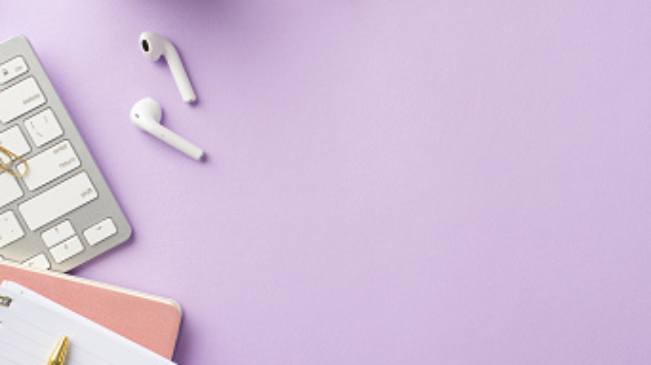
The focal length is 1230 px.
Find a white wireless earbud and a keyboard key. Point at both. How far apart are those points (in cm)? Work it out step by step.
White wireless earbud: at (155, 128), depth ≈ 59.6 cm
Keyboard key: at (58, 200), depth ≈ 60.0 cm
Offset across the image ≈ 5.9 cm
Depth offset = 60.0 − 59.6 = 0.4 cm
Straight-line distance = √(offset across the image² + depth offset²) = √(5.9² + 0.4²) = 5.9 cm
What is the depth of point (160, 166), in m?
0.609
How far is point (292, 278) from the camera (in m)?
0.612
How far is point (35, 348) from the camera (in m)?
0.581
